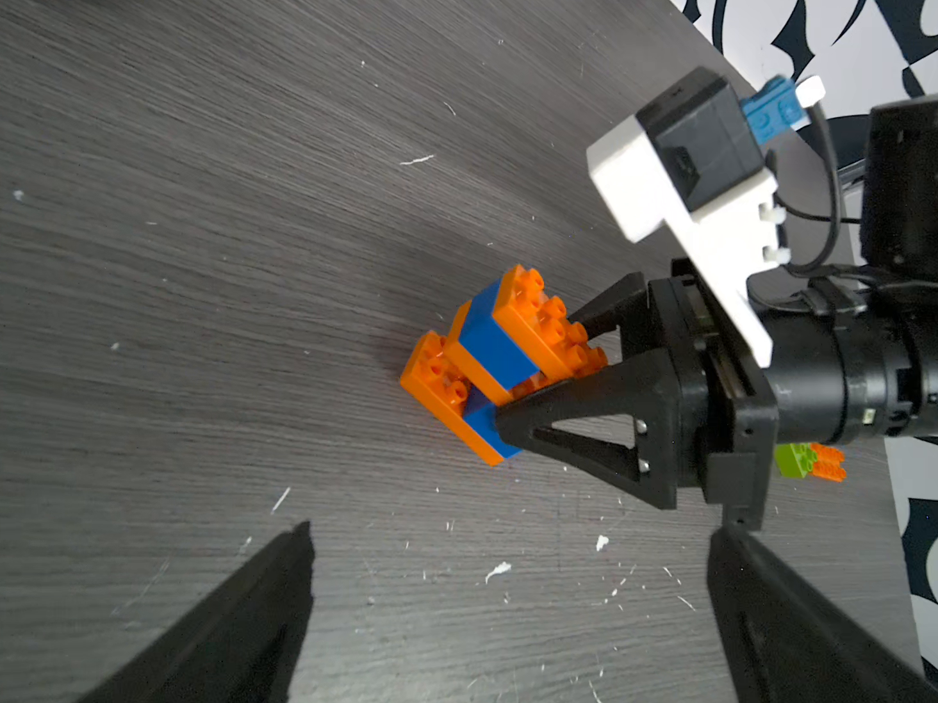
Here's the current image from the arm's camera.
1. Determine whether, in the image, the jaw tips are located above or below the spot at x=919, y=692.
Above
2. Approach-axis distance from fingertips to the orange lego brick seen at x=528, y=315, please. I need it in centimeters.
8.9
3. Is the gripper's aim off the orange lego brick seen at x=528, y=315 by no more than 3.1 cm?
Yep
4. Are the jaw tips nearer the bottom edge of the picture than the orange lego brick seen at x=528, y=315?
Yep
